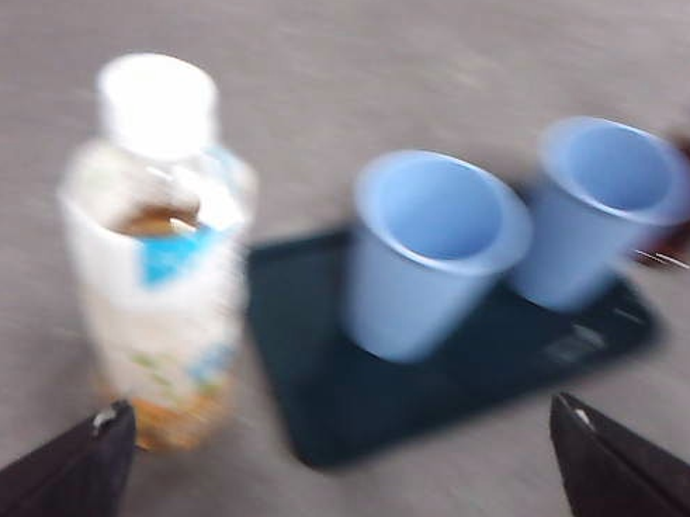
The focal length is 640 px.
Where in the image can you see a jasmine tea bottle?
(159, 263)

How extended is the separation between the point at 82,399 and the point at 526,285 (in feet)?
0.930

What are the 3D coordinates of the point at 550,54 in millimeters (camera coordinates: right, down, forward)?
(210, -209, 657)

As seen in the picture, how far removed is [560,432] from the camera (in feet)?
0.383

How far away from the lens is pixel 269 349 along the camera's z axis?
0.380 metres

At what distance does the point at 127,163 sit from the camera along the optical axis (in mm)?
204

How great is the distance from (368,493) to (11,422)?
0.627 feet

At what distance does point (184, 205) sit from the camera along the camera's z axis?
0.214m

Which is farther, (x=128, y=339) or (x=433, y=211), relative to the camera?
(x=433, y=211)

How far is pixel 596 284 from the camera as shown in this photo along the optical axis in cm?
42.4

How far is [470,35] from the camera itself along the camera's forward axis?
654mm

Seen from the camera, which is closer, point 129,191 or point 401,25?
point 129,191

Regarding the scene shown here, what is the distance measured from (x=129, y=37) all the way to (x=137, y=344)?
0.400m

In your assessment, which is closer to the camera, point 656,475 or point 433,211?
point 656,475

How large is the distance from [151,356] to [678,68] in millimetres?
649

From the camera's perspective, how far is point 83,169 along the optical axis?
21.2 cm

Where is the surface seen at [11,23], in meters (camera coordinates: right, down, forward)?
(-0.283, -0.200, 0.546)

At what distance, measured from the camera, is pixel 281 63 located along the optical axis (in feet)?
1.879
